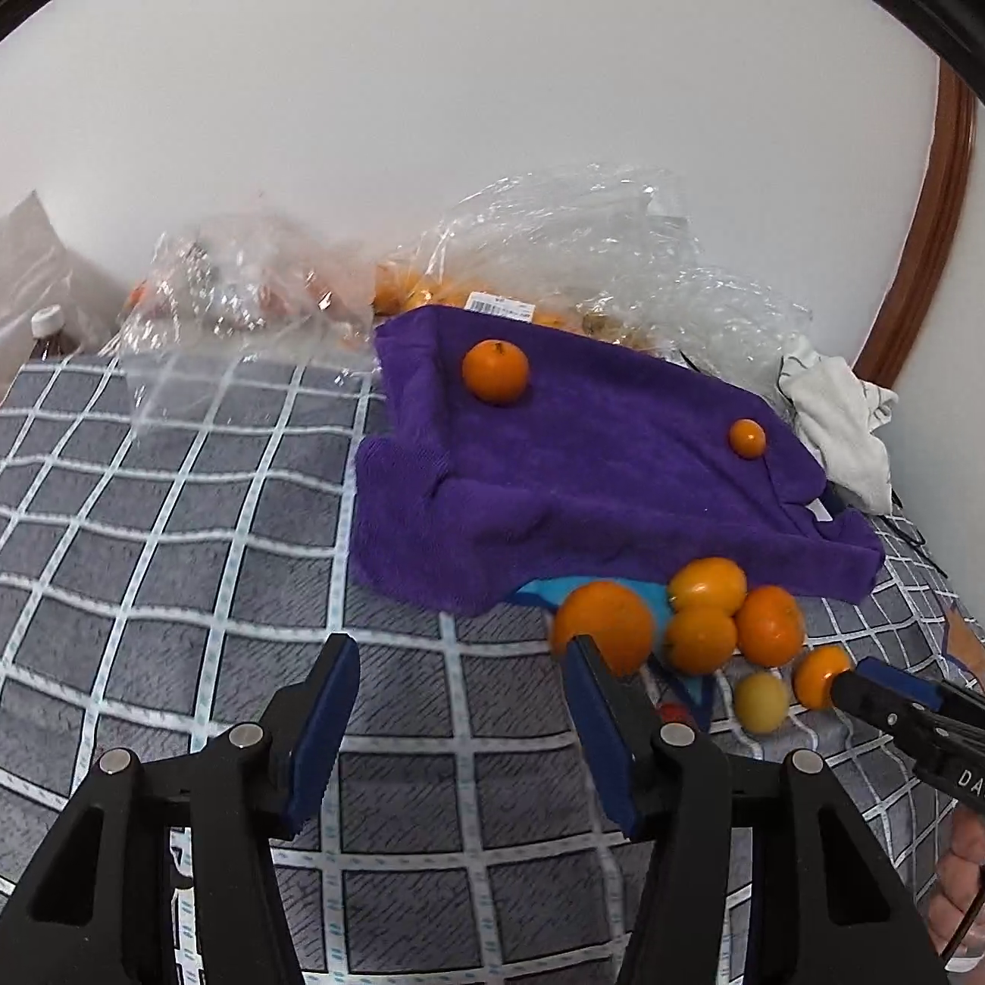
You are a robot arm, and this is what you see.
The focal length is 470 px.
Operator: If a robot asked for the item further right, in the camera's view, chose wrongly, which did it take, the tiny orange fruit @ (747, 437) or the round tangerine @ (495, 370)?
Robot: the round tangerine
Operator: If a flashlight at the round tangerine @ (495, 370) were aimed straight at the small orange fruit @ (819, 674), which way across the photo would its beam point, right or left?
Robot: right
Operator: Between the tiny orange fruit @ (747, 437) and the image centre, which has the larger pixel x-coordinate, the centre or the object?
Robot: the object
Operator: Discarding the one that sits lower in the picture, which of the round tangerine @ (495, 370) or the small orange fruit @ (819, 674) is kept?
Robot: the round tangerine
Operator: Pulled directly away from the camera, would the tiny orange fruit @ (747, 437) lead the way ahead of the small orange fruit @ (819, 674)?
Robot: yes
